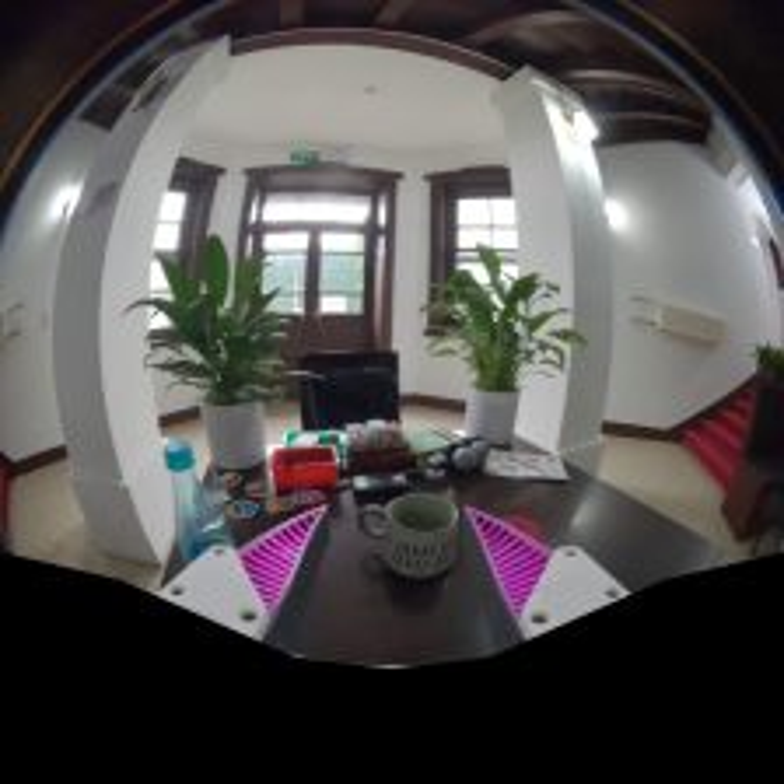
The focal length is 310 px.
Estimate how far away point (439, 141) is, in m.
2.636
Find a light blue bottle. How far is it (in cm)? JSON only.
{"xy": [183, 498], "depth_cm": 22.1}
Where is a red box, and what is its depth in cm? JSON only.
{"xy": [306, 467], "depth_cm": 57.6}
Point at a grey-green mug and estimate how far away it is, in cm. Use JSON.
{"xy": [418, 533], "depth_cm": 33.9}
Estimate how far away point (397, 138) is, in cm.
263.3
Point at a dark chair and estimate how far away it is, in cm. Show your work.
Position in the image: (348, 386)
Edges: (302, 390), (397, 390)
Span in the image = 397 - 302 = 95 px
Physical span ≈ 38.0 cm
Distance from the camera = focal length · physical span / span in the image = 310 · 38.0 / 95 = 124.0 cm
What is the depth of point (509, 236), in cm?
303.5
